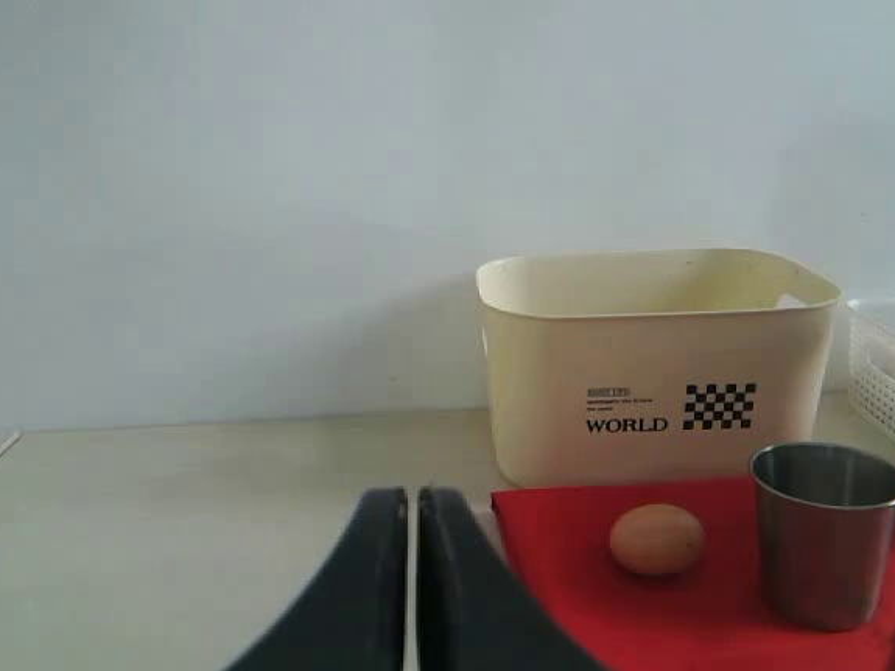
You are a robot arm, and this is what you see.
* **fingertips to the red cloth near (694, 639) along approach axis:** 22.2 centimetres.
* **the red cloth sideways distance from gripper:** Right: 14.7 centimetres.
* **EE vertical move in image to aim at the red cloth:** Down.
